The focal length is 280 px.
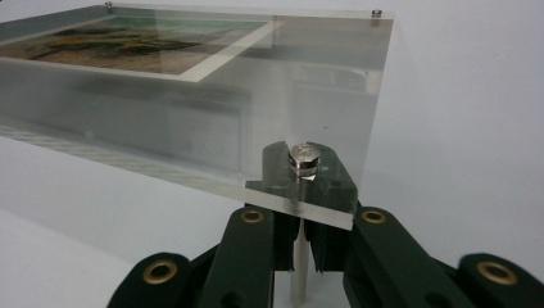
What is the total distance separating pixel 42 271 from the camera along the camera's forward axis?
0.130 meters

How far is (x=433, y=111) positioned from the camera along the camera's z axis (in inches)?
6.64

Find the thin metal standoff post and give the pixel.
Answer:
(297,270)

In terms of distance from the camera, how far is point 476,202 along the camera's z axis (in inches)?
5.06

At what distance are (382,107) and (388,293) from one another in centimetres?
14.5

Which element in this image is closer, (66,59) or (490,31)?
(66,59)

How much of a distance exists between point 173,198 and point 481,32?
25.5 centimetres

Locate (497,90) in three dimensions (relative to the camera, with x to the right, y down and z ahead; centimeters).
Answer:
(14.2, -4.0, 17.4)

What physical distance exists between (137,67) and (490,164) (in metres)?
0.180

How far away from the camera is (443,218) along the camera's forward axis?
0.411 ft

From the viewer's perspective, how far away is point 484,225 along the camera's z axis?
0.121 metres

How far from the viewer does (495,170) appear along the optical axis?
0.138m

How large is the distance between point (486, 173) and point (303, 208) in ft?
0.388

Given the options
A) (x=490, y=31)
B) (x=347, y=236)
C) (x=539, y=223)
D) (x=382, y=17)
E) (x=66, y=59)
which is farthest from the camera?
(x=382, y=17)

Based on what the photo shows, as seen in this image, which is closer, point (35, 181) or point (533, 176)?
point (533, 176)

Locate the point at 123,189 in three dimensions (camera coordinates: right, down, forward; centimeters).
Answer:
(-8.3, 2.0, 15.7)

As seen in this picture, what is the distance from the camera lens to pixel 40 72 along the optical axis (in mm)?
134

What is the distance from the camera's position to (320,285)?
0.300 ft
